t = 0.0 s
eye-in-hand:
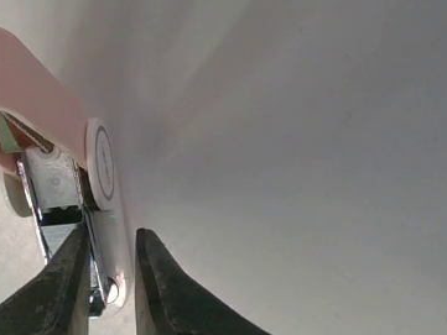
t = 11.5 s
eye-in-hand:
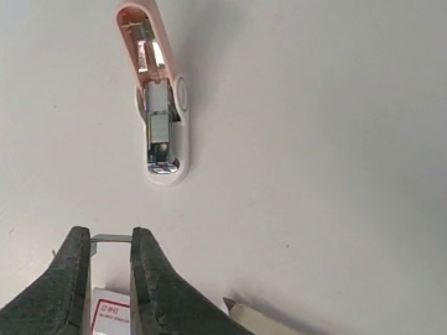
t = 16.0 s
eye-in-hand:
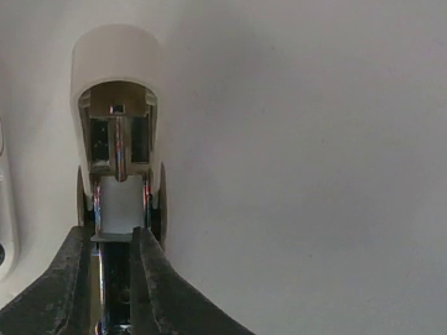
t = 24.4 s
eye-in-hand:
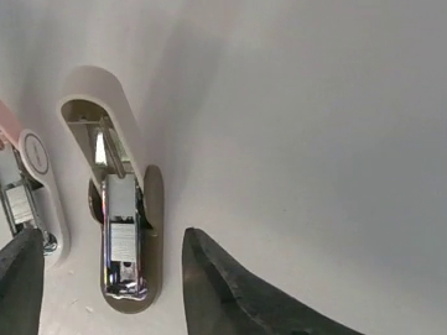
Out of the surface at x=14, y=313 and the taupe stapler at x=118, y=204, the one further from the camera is the taupe stapler at x=118, y=204.
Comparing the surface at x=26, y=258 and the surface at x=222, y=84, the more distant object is the surface at x=222, y=84.
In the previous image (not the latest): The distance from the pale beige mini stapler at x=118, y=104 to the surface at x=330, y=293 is 10.7 centimeters.
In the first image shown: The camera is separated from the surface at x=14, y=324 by 7.6 centimeters.
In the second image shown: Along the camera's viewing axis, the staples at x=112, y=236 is 32.5 centimeters out.
